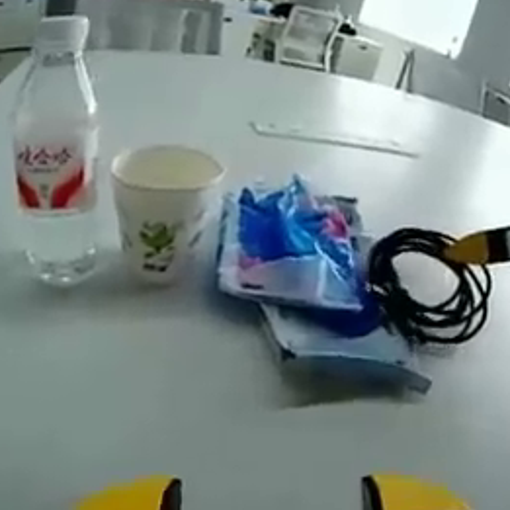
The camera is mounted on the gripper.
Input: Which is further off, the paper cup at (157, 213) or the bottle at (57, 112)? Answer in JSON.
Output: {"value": "paper cup"}
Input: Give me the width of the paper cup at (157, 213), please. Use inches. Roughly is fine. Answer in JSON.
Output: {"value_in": 2}
